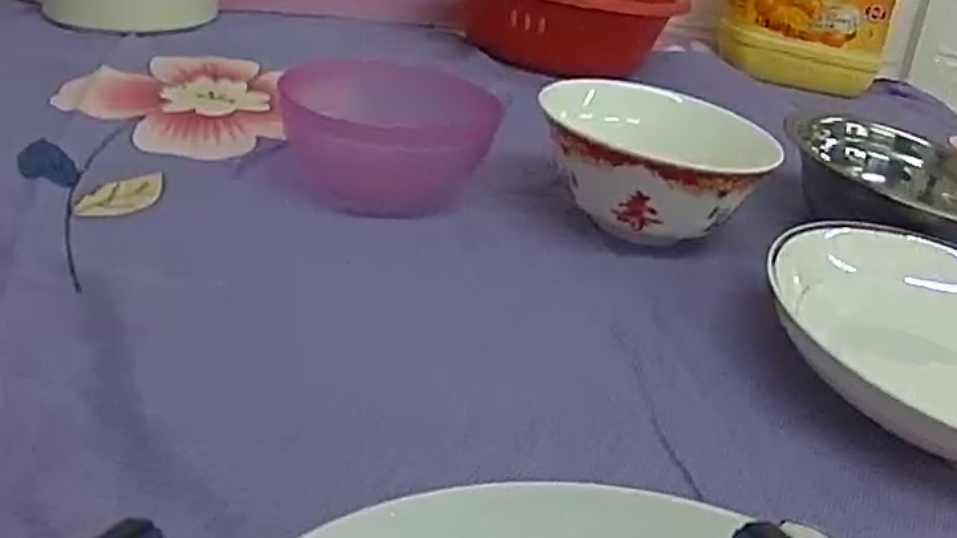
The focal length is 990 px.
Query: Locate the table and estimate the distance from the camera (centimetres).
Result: <304, 369>, 30.5 centimeters
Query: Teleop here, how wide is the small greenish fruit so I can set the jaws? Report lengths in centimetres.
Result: I don't see a small greenish fruit.
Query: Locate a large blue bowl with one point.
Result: This photo doesn't show any large blue bowl.
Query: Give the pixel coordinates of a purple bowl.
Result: <390, 136>
